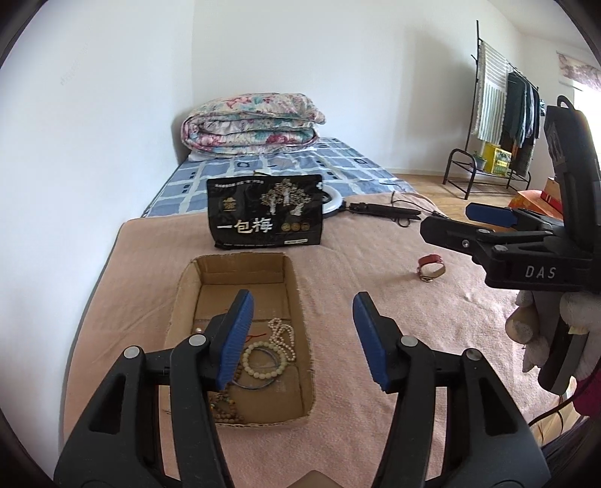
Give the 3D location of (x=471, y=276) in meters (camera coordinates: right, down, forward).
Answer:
(0.386, 0.089, 0.417)

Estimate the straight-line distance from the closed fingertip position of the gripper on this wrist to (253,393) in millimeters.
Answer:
201

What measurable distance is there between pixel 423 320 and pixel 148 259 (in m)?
0.560

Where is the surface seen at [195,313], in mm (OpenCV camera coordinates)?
(-171, 123, 331)

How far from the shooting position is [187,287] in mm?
325

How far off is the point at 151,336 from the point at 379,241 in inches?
19.80

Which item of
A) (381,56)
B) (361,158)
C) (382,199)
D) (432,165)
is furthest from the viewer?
(432,165)

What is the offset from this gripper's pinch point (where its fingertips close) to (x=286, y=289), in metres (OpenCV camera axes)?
(-0.024, 0.052, 0.248)

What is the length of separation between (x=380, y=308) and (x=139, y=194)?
0.767m

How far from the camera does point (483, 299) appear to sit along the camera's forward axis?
359 millimetres

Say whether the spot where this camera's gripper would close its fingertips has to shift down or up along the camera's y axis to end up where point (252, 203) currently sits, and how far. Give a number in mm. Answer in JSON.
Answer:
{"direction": "up", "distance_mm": 101}

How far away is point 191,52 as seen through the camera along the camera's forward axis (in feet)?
3.390

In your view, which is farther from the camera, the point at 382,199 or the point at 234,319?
the point at 382,199

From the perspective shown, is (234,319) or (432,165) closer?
(234,319)

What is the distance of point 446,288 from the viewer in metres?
0.391

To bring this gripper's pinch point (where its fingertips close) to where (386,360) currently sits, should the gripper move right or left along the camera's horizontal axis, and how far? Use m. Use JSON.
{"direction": "right", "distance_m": 0.031}

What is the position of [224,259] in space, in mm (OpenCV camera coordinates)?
(-128, 38, 370)

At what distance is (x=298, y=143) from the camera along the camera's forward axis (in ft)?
3.851

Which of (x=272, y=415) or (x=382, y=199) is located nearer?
(x=272, y=415)

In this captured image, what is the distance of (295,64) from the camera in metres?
1.287

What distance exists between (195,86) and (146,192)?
1.023m

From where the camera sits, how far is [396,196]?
2.368 ft

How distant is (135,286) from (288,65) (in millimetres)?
1593

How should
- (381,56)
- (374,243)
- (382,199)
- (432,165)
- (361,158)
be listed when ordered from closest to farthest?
1. (374,243)
2. (382,199)
3. (361,158)
4. (381,56)
5. (432,165)

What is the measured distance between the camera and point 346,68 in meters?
1.359

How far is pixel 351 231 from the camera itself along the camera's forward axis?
0.556 meters

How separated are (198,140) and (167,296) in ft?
2.939
